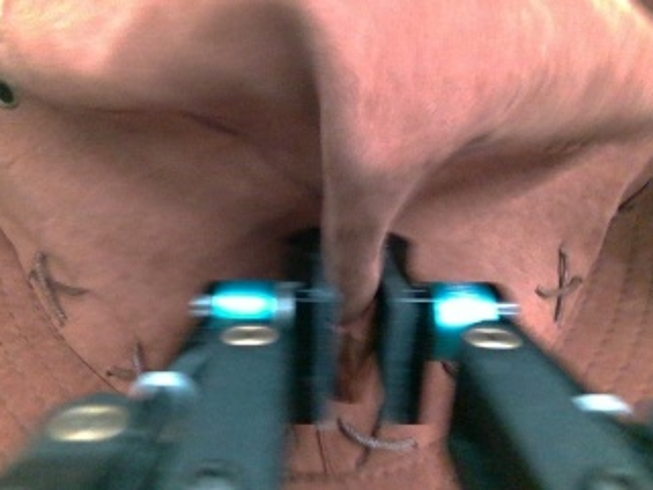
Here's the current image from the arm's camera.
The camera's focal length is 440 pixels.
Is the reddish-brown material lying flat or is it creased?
It is creased and folded.
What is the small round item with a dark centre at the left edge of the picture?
It appears to be a small metal eyelet set into the material.
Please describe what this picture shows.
A dark gripper with shiny teal parts is pinching a fold of reddish-brown, fabric-like material that has dark thread stitches and appears to be part of a hat.
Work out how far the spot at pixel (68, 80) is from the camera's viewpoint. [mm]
~87 millimetres
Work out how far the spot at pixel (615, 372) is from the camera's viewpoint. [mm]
~161 millimetres
